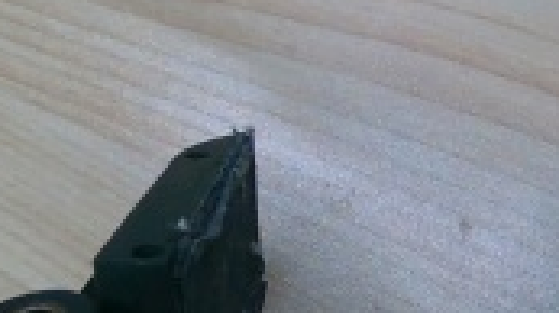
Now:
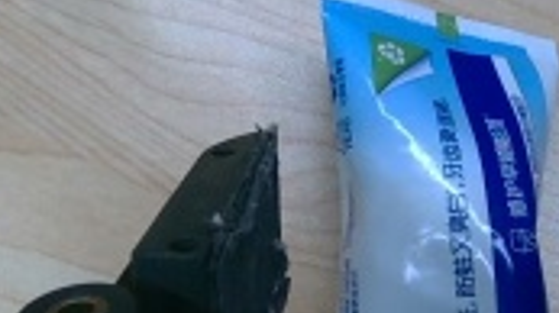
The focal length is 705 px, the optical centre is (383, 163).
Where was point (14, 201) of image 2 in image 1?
out of view
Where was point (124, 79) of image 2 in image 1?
out of view
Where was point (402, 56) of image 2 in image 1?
out of view
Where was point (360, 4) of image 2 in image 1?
out of view
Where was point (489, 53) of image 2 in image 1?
out of view
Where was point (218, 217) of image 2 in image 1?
on the gripper
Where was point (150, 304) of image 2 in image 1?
on the gripper
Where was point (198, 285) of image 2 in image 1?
on the gripper
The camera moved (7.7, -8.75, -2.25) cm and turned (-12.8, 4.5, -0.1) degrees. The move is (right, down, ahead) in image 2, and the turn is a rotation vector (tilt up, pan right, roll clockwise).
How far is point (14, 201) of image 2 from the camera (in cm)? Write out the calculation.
Match in image 1: out of view, so can't triangulate
Depth by eye ≈ 15.2 cm
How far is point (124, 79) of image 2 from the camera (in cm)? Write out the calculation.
Match in image 1: out of view, so can't triangulate
Depth by eye ≈ 16.2 cm
